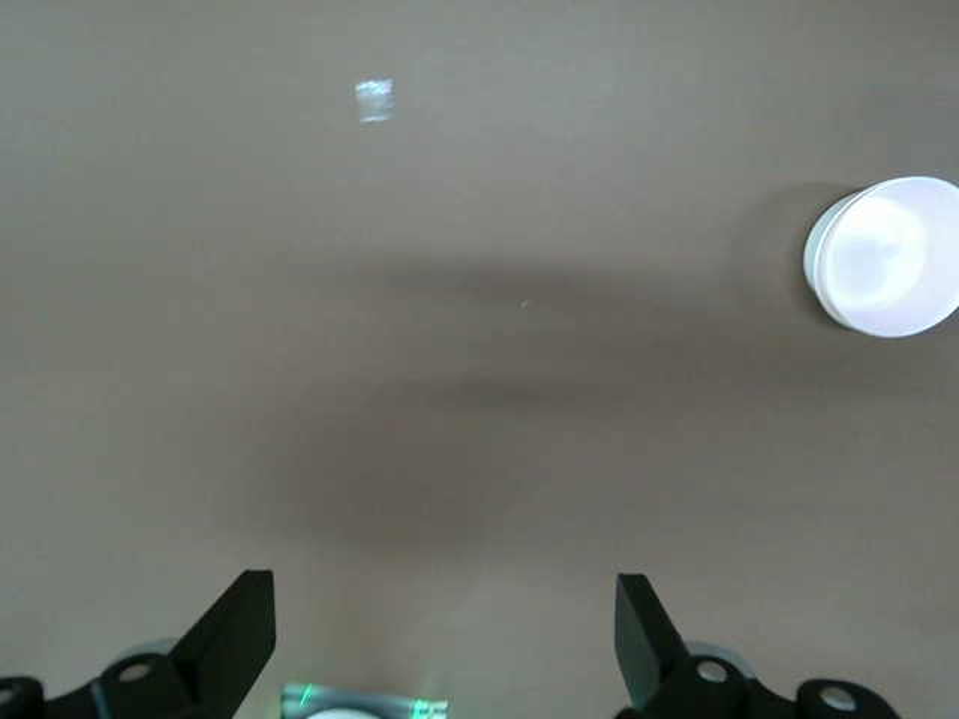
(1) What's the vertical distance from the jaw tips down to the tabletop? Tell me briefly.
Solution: The tool tip's height over the tabletop is 0.38 meters.
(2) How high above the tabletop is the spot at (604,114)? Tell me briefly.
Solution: Relative to the tabletop, the height of the spot at (604,114) is 0.00 meters.
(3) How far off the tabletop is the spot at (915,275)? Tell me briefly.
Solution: Measured up from the tabletop, the spot at (915,275) is at 0.02 meters.
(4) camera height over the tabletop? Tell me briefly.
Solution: The camera is 0.51 meters above the tabletop.
